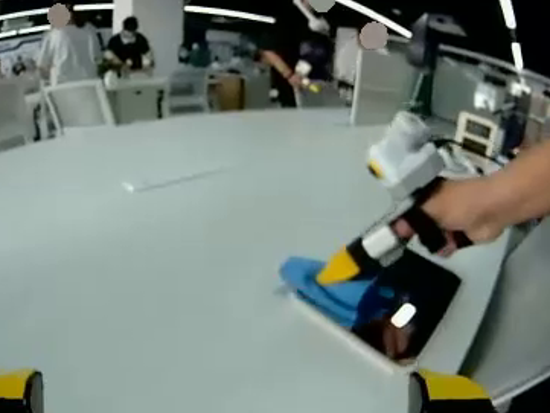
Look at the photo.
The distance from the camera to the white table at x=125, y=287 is 13 inches.
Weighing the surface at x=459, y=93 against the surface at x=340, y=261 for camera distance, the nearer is the surface at x=340, y=261.
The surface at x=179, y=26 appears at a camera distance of 199 inches.
